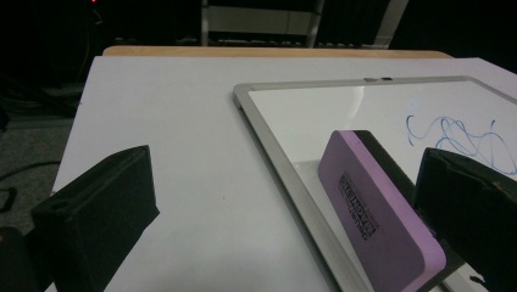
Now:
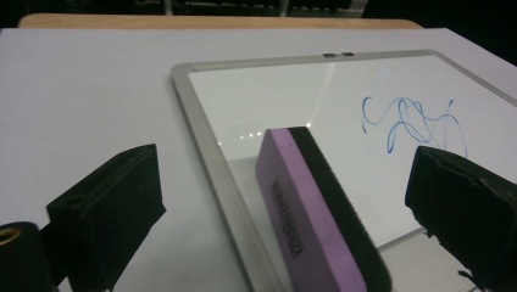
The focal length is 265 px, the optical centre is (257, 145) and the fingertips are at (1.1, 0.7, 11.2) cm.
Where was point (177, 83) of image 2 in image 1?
[240, 99]
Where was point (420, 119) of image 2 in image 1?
[463, 136]
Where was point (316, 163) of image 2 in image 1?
[382, 158]
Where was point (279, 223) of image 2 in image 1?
[349, 211]
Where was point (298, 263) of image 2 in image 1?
[370, 243]
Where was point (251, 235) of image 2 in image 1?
[321, 224]
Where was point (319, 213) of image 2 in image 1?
[393, 194]
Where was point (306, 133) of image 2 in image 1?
[369, 134]
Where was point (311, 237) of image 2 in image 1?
[387, 214]
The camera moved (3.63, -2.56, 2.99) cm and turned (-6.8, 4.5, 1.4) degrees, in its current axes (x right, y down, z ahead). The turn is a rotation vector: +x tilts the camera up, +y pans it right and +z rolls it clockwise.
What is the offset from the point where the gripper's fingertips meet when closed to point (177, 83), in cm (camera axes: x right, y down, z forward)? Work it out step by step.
In image 1: (240, 99)
Lens distortion: small
Without the rotation = (240, 99) rotated by (6.8, -4.5, -1.4) degrees = (217, 66)
Parallax in x = 217 - 177 = 40 px
Pixels from centre = 217 - 257 = -40 px
Depth = (focal length × move right - pixels from centre × move ahead) / parallax = (265 × 3.63 - (-40) × 2.99) / 40 = (961.95 - (-119.6)) / 40 = 1081.55 / 40 = 27.0 cm
Right of the camera = (x - centre x) × depth / focal length = (177 - 257) × 27.0 / 265 = -8.2 cm
Down from the camera = (y - centre y) × depth / focal length = (83 - 145) × 27.0 / 265 = -6.3 cm
Offset = (right, down, depth) - fingertips = (-8.2, -6.3, 27.0) - (1.1, 0.7, 11.2) = (-9.3, -7.0, 15.8) cm
Is that point where the fingertips would close? no
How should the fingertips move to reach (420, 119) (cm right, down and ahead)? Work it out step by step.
In image 1: (463, 136)
Lens distortion: small
Without the rotation = (463, 136) rotated by (6.8, -4.5, -1.4) degrees = (433, 101)
Parallax in y = 101 - 119 = -18 px
Pixels from centre = 101 - 145 = -44 px
Depth = (focal length × move down - pixels from centre × move ahead) / parallax = (265 × (-2.56) - (-44) × 2.99) / (-18) = (-678.4 - (-131.56)) / (-18) = -546.84 / (-18) = 30.4 cm
Right of the camera ≈ 18.9 cm
Down from the camera ≈ -3.0 cm
Offset = (right, down, depth) - fingertips = (18.9, -3.0, 30.4) - (1.1, 0.7, 11.2) = (17.8, -3.7, 19.2) cm
Is that point where the fingertips would close? no
